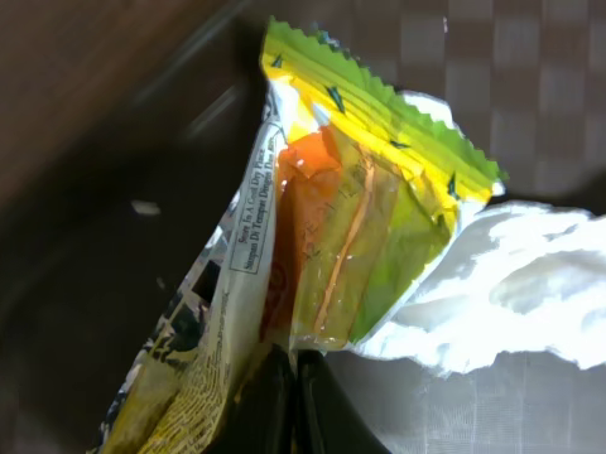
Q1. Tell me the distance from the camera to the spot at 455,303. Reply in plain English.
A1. 10.5 centimeters or so.

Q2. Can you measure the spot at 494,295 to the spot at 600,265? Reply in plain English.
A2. About 2.8 centimeters apart.

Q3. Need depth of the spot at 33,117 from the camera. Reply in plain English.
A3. 11.4 centimeters from the camera.

